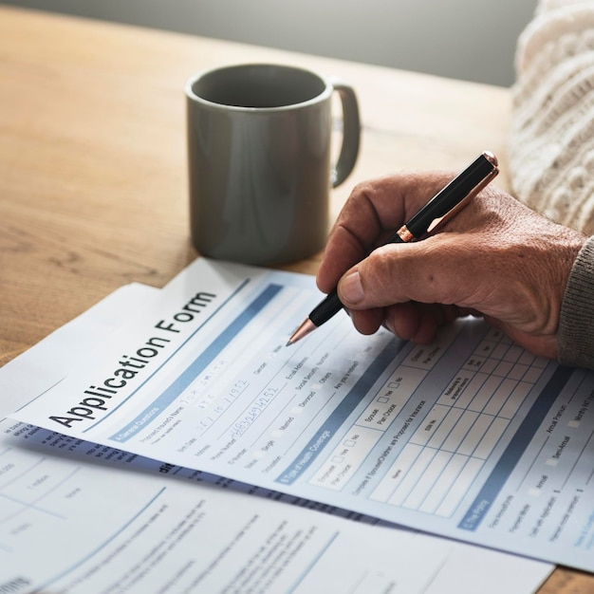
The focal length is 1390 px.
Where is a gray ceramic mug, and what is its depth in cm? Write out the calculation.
Position in the image: (265, 160)
Opposite edges: (250, 263), (278, 65)
Apparent size = sqrt((278 - 250)^2 + (263 - 65)^2) = 200 px
Physical size: about 10.6 cm
Distance from the camera = focal length * physical size / apparent size = 1390 * 10.6 / 200 = 73.7 cm
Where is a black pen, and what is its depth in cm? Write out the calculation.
Position in the image: (417, 227)
Opposite edges: (287, 344), (495, 157)
Apparent size = sqrt((495 - 287)^2 + (344 - 157)^2) = 280 px
Physical size: about 13.4 cm
Distance from the camera = focal length * physical size / apparent size = 1390 * 13.4 / 280 = 66.5 cm
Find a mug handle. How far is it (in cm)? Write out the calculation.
Position in the image: (347, 132)
Opposite edges: (341, 183), (348, 84)
Apparent size = sqrt((348 - 341)^2 + (183 - 84)^2) = 99 px
Physical size: about 5.6 cm
Distance from the camera = focal length * physical size / apparent size = 1390 * 5.6 / 99 = 78.6 cm
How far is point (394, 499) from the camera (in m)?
0.573
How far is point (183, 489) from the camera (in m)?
0.583
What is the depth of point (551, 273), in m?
0.632
